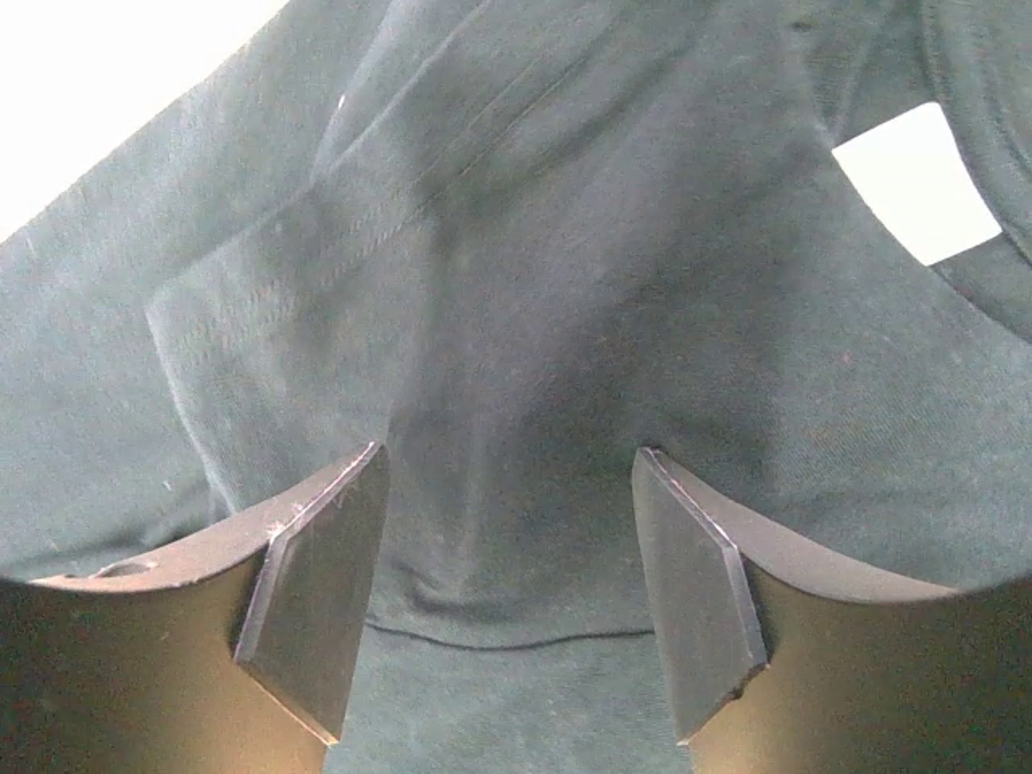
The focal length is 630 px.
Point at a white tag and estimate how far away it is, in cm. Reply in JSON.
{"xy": [905, 165], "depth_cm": 13.5}
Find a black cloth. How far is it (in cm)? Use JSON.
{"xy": [524, 242], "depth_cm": 14.9}
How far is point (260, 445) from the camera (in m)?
0.174
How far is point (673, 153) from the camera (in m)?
0.141
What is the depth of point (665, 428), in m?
0.150
